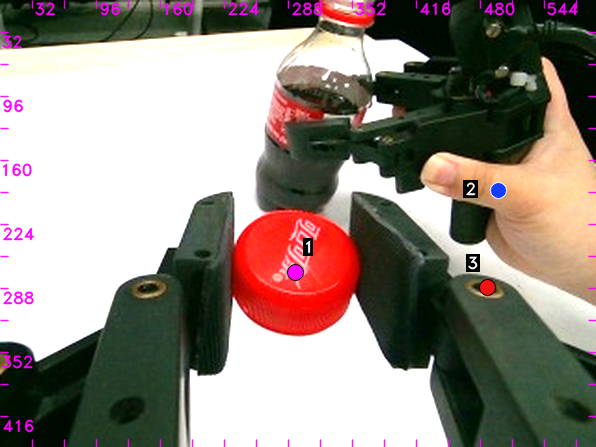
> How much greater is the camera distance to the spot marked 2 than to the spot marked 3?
13.5 centimetres.
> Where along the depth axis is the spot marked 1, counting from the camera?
Its depth is about 9.6 centimetres.
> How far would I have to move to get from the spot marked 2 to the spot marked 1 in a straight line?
That's roughly 15.7 centimetres.
